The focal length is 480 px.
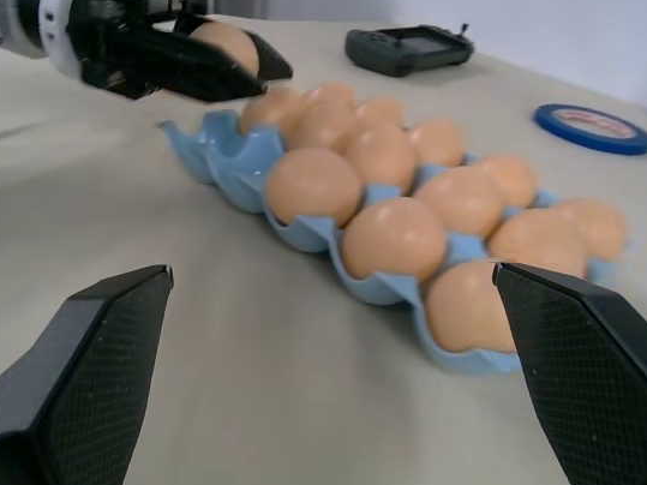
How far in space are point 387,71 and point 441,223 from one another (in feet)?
1.378

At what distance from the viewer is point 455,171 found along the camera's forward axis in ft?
0.802

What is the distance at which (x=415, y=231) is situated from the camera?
0.675 feet

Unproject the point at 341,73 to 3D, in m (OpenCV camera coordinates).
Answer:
(0.021, -0.205, 0.573)

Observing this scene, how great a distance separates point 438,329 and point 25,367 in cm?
15.5

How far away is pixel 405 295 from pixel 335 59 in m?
0.510

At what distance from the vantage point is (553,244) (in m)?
0.212

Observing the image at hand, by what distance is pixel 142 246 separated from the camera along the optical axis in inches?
9.44

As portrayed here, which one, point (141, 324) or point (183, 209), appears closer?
point (141, 324)

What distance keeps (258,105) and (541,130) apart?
0.330 metres

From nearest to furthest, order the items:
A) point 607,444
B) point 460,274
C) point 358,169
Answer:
point 607,444, point 460,274, point 358,169

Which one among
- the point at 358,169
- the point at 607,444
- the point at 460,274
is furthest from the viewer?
the point at 358,169

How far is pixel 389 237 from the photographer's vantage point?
204mm

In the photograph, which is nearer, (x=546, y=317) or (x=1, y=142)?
(x=546, y=317)

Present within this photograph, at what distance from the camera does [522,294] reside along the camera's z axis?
0.308 feet

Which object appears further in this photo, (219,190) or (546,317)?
(219,190)

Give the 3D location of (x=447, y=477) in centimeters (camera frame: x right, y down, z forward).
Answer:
(4.0, 7.6, 15.3)

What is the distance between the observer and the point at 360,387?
181mm

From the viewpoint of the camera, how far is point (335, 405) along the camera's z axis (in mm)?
172

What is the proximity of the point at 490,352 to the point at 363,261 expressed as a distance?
0.209ft

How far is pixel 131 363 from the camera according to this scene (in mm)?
79

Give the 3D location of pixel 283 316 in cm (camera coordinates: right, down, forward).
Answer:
(-1.8, 3.3, 21.1)

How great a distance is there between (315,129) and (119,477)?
0.230m
